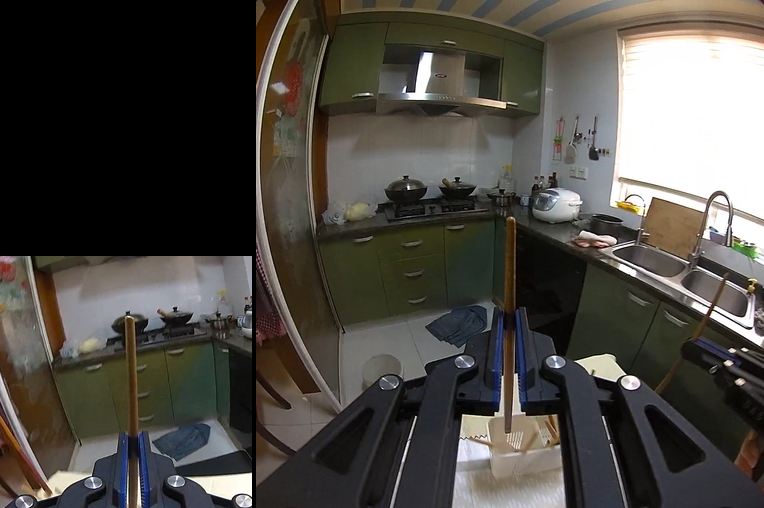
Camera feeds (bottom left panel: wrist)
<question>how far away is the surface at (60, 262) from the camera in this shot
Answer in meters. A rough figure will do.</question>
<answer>1.63 m</answer>
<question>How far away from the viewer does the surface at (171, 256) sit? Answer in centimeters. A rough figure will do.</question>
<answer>190 cm</answer>
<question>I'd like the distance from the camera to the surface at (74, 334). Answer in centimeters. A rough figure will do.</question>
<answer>213 cm</answer>
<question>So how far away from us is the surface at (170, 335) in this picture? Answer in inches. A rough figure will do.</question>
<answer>69 in</answer>
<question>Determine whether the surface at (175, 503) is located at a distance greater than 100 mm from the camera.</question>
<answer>No</answer>
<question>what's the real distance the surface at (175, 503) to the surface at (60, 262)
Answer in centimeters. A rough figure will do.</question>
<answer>198 cm</answer>
